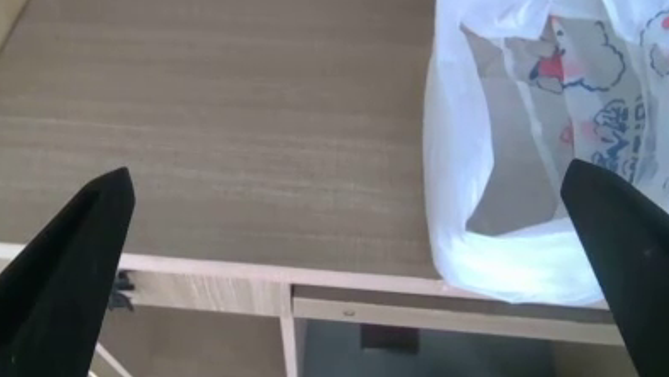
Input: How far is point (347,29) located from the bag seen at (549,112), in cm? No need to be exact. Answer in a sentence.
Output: The straight-line distance between point (347,29) and the bag seen at (549,112) is 22 cm.
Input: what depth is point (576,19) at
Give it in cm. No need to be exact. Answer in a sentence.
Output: The distance from the camera to point (576,19) is 56 cm.
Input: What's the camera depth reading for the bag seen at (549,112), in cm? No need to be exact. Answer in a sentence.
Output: The z-distance from the camera to the bag seen at (549,112) is 53 cm.
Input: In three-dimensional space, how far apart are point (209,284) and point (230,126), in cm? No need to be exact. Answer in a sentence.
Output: The Euclidean distance from point (209,284) to point (230,126) measures 15 cm.
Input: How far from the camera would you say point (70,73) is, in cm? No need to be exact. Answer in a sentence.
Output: Looking through the camera, point (70,73) is about 54 cm away.
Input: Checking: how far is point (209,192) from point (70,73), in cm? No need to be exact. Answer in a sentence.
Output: The distance of point (209,192) from point (70,73) is about 21 cm.
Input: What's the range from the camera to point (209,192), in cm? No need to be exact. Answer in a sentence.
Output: Point (209,192) lies at roughly 47 cm from the camera.
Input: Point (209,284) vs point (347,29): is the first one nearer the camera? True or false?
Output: True.
